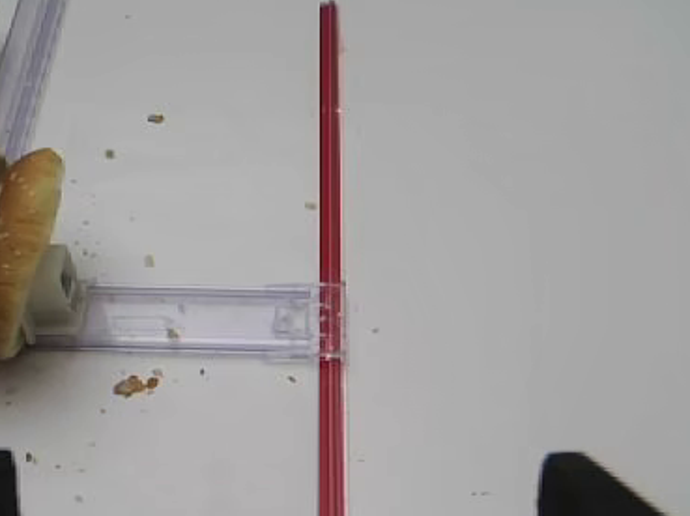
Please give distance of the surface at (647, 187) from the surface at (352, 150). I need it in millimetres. 148 mm
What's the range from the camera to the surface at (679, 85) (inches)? 20.4 in
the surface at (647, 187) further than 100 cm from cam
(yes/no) No
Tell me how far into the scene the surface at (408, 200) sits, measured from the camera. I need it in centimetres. 45.2 cm
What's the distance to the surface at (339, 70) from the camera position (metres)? 0.510 m
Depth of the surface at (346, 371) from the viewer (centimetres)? 39.0 cm
